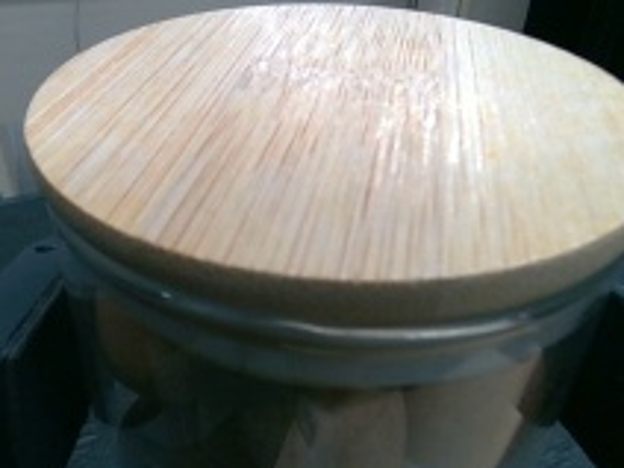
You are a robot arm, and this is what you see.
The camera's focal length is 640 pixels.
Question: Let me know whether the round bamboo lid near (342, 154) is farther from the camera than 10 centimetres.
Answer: no

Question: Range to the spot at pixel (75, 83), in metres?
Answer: The camera sees the spot at pixel (75, 83) at a depth of 0.076 metres.

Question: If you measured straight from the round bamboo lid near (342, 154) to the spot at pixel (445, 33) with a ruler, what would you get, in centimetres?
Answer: Going straight from the round bamboo lid near (342, 154) to the spot at pixel (445, 33) covers 4.0 centimetres.

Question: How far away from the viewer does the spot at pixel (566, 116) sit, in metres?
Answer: The spot at pixel (566, 116) is at a depth of 0.075 metres.

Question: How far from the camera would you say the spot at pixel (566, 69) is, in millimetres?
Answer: The spot at pixel (566, 69) sits 86 millimetres from the camera.

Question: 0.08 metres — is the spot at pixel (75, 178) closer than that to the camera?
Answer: yes

